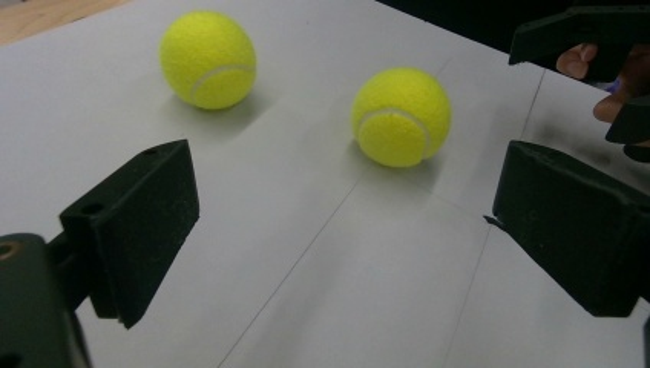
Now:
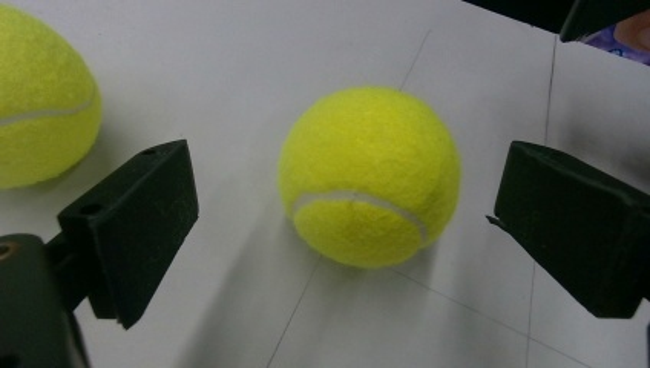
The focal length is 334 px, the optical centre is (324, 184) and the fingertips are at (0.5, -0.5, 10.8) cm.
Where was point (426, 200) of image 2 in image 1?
[429, 116]
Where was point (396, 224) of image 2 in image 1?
[413, 127]
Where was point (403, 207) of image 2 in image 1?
[417, 118]
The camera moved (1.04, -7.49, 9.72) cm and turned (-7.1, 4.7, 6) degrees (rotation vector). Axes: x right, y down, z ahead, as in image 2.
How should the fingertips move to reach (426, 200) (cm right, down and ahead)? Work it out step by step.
Match in image 1: (429, 116)
Lens distortion: small
Without the rotation = (429, 116) rotated by (7.1, -4.7, -6) degrees = (393, 64)
Shift in y = 64 − 200 = -136 px
Pixels from centre = 64 − 184 = -120 px
Depth = (focal length × move down − pixels from centre × move ahead) ÷ shift = (334 × (-7.49) − (-120) × 9.72) ÷ (-136) = (-2501.66 − (-1166.4)) ÷ (-136) = -1335.26 ÷ (-136) = 9.8 cm
Right of the camera = (x − centre x) × depth ÷ focal length = (426 − 324) × 9.8 ÷ 334 = 3.0 cm
Down from the camera = (y − centre y) × depth ÷ focal length = (200 − 184) × 9.8 ÷ 334 = 0.5 cm
Offset = (right, down, depth) − fingertips = (3.0, 0.5, 9.8) − (0.5, -0.5, 10.8) = (2.5, 1.0, -1.0) cm
Would closing now pinch that exact spot? maybe
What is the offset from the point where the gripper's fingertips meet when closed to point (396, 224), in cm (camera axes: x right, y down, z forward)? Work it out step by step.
Match in image 1: (413, 127)
Lens distortion: small
Without the rotation = (413, 127) rotated by (7.1, -4.7, -6) degrees = (378, 77)
Shift in y = 77 − 224 = -147 px
Pixels from centre = 77 − 184 = -107 px
Depth = (focal length × move down − pixels from centre × move ahead) ÷ shift = (334 × (-7.49) − (-107) × 9.72) ÷ (-147) = (-2501.66 − (-1040.04)) ÷ (-147) = -1461.62 ÷ (-147) = 9.9 cm
Right of the camera = (x − centre x) × depth ÷ focal length = (396 − 324) × 9.9 ÷ 334 = 2.1 cm
Down from the camera = (y − centre y) × depth ÷ focal length = (224 − 184) × 9.9 ÷ 334 = 1.2 cm
Offset = (right, down, depth) − fingertips = (2.1, 1.2, 9.9) − (0.5, -0.5, 10.8) = (1.6, 1.7, -0.9) cm
Would closing now pinch that exact spot? maybe
